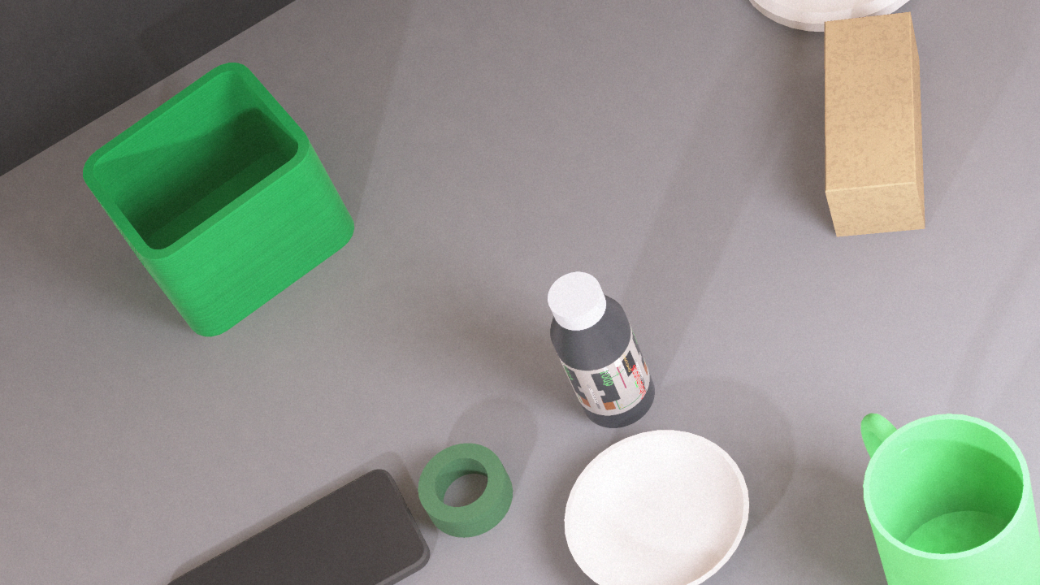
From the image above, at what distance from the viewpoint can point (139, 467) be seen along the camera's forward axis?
141.8 centimetres

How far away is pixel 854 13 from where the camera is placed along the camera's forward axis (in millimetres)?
1449

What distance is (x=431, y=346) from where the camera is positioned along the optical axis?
1.411 m

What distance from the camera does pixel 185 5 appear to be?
1558 mm

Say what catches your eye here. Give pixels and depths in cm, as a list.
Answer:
- box (873,125): 135.7 cm
- bottle (599,352): 128.2 cm

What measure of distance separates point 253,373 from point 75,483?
0.419 ft

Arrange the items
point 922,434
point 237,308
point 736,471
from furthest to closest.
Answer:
point 237,308 → point 736,471 → point 922,434

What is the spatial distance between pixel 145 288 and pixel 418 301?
0.190m

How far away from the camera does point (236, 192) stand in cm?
151.6

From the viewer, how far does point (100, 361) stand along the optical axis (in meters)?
1.471

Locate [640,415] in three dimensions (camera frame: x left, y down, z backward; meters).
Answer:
(-0.070, 0.071, -1.343)

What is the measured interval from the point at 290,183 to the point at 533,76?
19.5cm

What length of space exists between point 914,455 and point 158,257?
0.474 metres

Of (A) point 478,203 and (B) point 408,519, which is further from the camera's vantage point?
(A) point 478,203

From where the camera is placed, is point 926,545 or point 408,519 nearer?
point 926,545

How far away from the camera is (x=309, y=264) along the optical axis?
146.4cm

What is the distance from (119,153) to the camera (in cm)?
145.4

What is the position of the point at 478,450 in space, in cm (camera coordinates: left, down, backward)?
(2.4, 9.1, -133.9)
